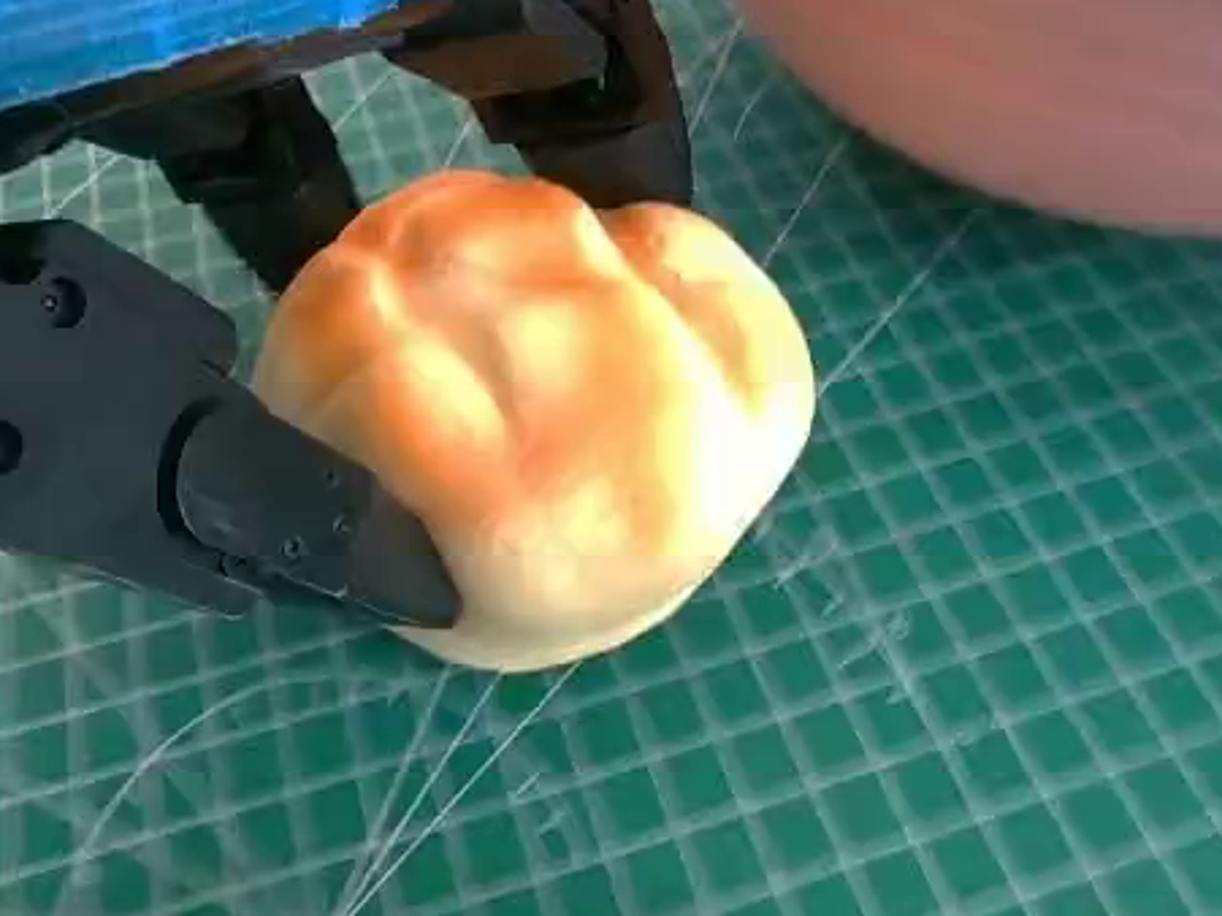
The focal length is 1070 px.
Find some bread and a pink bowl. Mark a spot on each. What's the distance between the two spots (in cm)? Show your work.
Bread: pixel (573, 383), depth ≈ 12.8 cm
Pink bowl: pixel (1074, 12), depth ≈ 13.0 cm
Gap in the image plane ≈ 7.7 cm
Depth gap = 13.0 - 12.8 = 0.2 cm
Total distance = √(gap in the image plane² + depth gap²) = √(7.7² + 0.2²) = 7.7 cm
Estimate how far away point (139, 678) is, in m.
0.158
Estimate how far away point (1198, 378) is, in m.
0.182
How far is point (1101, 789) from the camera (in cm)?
14.4
